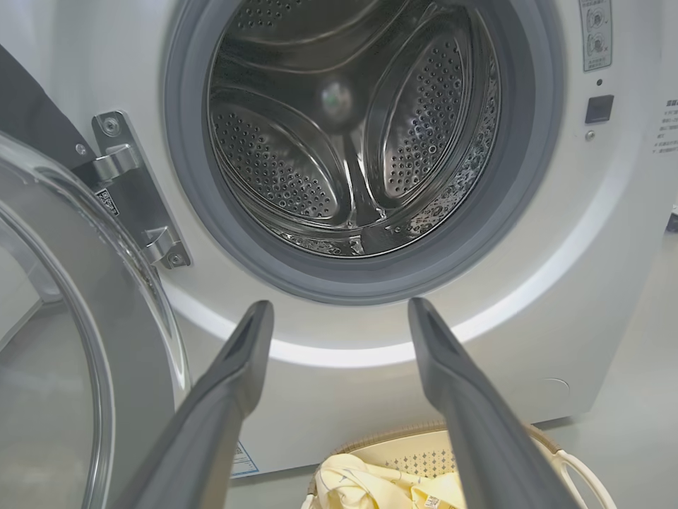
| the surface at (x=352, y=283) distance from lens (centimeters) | 37 |
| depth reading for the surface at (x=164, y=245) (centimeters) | 32 |
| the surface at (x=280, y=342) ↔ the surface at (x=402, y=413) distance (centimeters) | 20 |
